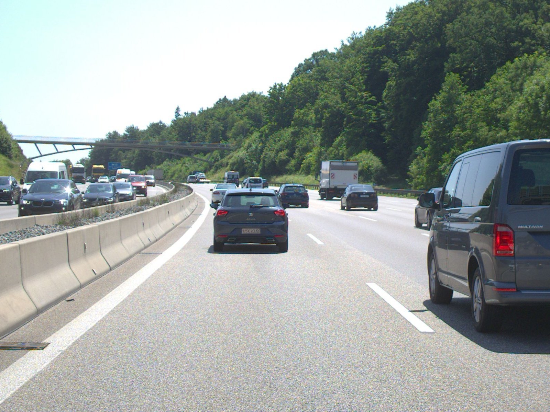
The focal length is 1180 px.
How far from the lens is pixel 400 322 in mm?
13314

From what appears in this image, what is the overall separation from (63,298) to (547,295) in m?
6.77

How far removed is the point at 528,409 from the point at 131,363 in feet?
11.8

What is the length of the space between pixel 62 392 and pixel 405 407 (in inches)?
100

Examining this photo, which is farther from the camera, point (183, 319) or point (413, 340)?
point (183, 319)

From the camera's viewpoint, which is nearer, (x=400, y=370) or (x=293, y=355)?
(x=400, y=370)

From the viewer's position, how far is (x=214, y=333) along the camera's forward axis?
1223cm

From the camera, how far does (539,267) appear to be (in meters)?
10.1

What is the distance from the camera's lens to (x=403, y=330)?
12.4 metres

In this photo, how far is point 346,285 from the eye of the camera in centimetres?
1813

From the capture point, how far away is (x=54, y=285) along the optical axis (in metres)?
14.6

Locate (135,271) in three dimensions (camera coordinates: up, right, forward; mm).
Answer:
(-1137, -2448, 20684)

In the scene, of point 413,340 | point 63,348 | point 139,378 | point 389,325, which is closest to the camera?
point 139,378

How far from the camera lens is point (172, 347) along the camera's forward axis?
11126mm

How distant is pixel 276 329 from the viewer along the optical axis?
12.5 meters

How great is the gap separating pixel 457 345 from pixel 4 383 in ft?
14.7

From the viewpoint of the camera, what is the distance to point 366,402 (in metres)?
8.36

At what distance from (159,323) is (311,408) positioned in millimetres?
5110

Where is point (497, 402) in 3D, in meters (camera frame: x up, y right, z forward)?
(-1.40, 1.59, 8.41)

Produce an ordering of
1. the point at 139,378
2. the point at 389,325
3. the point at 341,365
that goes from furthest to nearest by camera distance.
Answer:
the point at 389,325
the point at 341,365
the point at 139,378

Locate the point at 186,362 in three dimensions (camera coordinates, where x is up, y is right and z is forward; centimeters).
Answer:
(-133, -76, 1012)

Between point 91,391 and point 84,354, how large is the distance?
6.35 feet

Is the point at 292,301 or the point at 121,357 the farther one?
the point at 292,301
